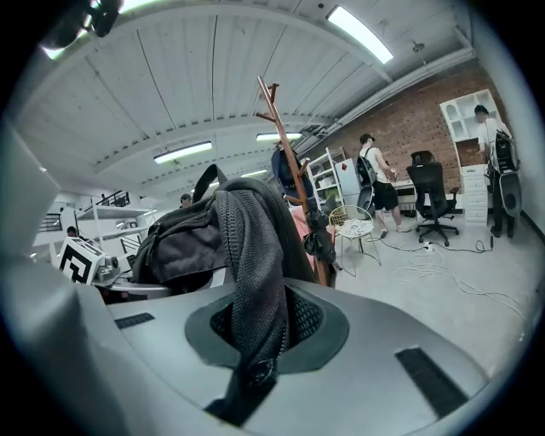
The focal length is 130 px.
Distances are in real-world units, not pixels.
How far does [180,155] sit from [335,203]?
12.505 ft

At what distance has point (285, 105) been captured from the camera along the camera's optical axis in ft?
6.999

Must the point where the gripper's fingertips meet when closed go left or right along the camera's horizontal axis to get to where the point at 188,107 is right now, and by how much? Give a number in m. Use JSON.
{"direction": "left", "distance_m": 1.302}

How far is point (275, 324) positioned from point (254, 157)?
467.3cm

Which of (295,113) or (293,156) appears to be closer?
(293,156)

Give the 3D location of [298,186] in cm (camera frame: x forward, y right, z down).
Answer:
(54.0, 11.1, -12.6)

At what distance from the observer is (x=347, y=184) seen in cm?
278.6

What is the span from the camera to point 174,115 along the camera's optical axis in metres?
1.434

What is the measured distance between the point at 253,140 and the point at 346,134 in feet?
8.419

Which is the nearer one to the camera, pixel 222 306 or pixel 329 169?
pixel 222 306

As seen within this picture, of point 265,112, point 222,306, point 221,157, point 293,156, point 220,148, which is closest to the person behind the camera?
point 222,306

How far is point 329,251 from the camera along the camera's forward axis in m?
0.489

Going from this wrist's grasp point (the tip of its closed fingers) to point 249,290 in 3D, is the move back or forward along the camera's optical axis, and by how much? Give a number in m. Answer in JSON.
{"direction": "back", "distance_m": 0.025}

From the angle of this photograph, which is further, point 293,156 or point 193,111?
point 193,111

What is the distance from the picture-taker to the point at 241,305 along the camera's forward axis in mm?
79

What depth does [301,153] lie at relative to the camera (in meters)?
4.639

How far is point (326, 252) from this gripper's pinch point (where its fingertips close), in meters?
0.454

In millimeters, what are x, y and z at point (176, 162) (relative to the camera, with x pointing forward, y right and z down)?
(2350, -2138, -1202)

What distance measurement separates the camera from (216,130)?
6.707 feet

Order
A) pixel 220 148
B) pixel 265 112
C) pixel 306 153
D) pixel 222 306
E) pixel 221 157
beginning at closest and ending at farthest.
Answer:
pixel 222 306 < pixel 265 112 < pixel 220 148 < pixel 221 157 < pixel 306 153

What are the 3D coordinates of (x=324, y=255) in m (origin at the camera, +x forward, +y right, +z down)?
(0.495, 0.215, 0.161)

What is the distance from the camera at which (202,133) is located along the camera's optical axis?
194.9 cm

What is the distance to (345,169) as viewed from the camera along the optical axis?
8.839ft

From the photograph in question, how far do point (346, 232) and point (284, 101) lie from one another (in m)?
2.601

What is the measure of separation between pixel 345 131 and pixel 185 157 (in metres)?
4.340

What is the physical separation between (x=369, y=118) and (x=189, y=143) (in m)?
4.137

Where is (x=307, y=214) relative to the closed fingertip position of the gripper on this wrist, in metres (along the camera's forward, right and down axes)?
(0.419, 0.154, -0.061)
